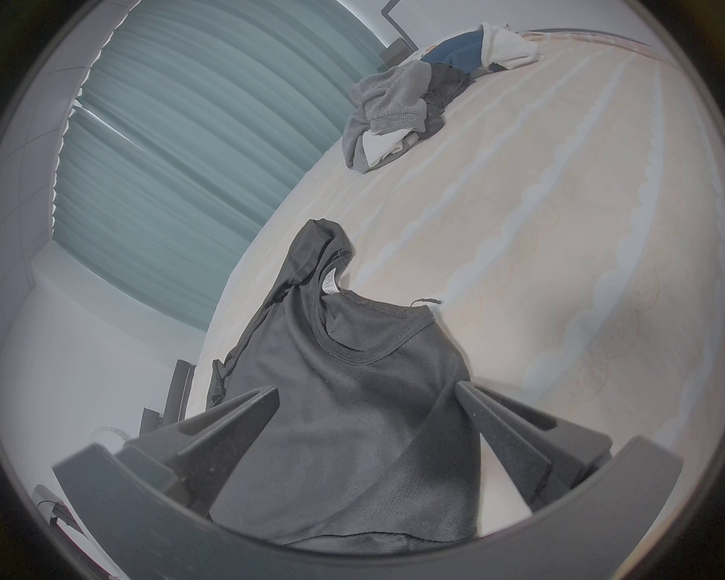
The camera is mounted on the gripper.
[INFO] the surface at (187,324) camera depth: 188.6 centimeters.
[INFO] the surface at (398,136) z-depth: 23.6 centimeters.
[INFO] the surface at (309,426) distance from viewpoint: 14.1 centimeters.
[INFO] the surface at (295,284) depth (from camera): 27.2 centimeters.
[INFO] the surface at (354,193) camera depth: 30.8 centimeters.
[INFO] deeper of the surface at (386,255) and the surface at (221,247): The surface at (221,247).
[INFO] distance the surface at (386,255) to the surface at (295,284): 15.3 centimeters.
